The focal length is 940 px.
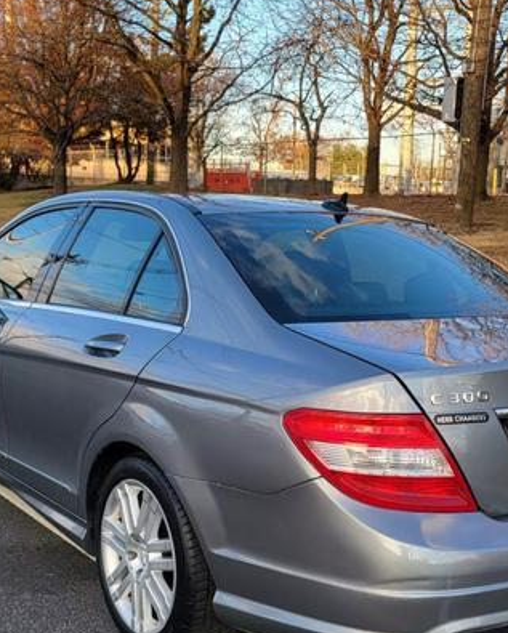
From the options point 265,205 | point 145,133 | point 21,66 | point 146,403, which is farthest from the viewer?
point 145,133

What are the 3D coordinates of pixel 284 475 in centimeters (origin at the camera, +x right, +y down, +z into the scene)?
(9, 45, 265)

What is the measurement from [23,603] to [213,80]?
25803 millimetres

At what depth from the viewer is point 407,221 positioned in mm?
4231

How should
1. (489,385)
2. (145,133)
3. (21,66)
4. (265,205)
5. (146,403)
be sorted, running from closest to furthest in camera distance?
(489,385) → (146,403) → (265,205) → (21,66) → (145,133)

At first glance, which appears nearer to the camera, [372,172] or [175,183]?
[175,183]

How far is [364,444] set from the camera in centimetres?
255

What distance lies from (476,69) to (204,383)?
14.3m

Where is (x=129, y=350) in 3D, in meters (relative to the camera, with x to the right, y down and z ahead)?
(-0.45, 0.12, 3.41)

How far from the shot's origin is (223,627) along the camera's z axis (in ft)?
10.3

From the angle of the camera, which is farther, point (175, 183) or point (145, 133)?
point (145, 133)

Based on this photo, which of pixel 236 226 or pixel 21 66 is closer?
pixel 236 226

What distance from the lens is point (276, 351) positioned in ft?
9.35

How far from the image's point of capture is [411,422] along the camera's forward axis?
2535 mm

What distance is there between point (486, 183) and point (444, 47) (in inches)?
313

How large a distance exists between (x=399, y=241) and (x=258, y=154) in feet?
144

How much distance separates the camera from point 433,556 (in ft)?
8.09

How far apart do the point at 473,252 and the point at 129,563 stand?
201cm

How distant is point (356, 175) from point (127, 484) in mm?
49253

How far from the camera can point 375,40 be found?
26.7 m

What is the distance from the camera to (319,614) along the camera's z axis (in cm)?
261

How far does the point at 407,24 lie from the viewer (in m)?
25.2

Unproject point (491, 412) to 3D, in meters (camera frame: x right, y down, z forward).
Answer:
(0.66, 0.27, 2.60)
